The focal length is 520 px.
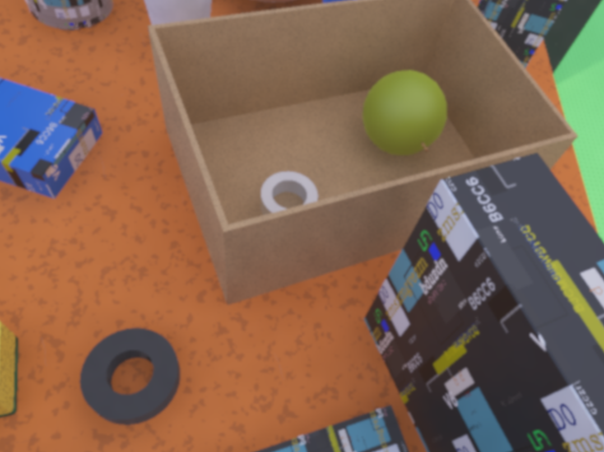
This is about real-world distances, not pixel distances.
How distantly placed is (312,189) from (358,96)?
0.16 m

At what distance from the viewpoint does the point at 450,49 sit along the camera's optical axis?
0.54 m

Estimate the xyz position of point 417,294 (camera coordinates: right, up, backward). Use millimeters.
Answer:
(75, -45, -329)

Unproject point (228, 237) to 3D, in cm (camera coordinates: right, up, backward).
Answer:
(-4.7, -0.7, -34.0)

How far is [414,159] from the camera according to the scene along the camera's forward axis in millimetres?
534

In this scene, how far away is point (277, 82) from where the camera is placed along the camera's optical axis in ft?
1.70

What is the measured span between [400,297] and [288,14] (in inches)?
10.51

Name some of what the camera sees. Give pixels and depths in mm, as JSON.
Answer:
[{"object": "box", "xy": [526, 339], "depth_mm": 234}]

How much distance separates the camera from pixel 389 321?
38.6 centimetres

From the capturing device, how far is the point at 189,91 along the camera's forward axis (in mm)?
488

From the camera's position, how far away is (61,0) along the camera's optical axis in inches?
21.38

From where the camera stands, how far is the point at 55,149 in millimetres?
455

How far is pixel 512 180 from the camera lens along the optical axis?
0.27 meters
